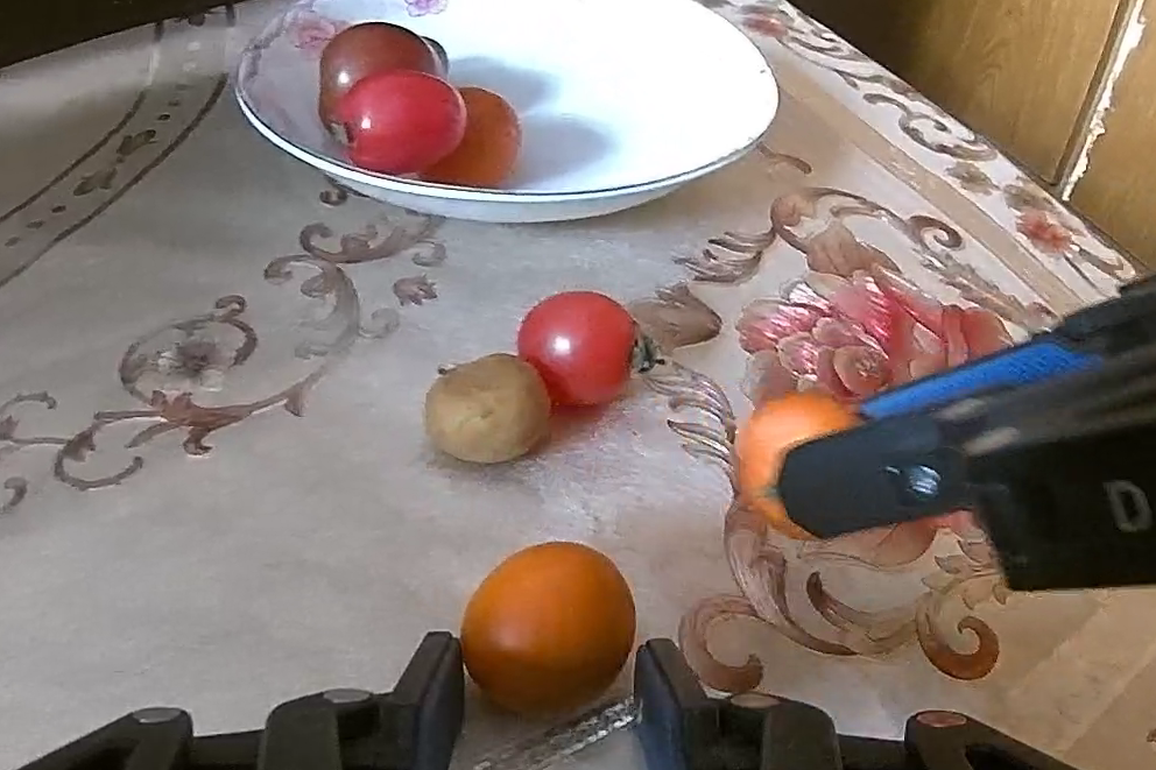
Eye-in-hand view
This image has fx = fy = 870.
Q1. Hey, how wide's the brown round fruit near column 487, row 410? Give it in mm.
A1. 29 millimeters

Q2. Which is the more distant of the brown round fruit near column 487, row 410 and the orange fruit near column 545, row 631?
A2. the brown round fruit

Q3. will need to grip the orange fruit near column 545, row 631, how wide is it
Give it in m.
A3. 0.031 meters

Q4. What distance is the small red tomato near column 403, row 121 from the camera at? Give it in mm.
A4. 214 millimeters

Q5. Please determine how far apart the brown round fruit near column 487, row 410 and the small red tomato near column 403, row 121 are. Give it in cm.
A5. 8.4 centimeters

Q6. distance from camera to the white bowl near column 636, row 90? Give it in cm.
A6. 30.8 centimeters

